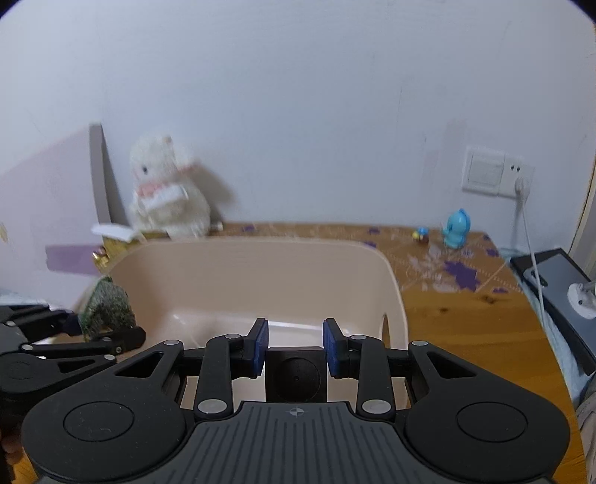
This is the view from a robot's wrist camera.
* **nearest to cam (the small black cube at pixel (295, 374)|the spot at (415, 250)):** small black cube at pixel (295, 374)
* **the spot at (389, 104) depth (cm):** 40.7
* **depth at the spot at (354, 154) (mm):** 474
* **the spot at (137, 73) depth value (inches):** 16.2
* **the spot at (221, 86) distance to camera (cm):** 42.6
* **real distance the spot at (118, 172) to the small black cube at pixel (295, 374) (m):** 0.681
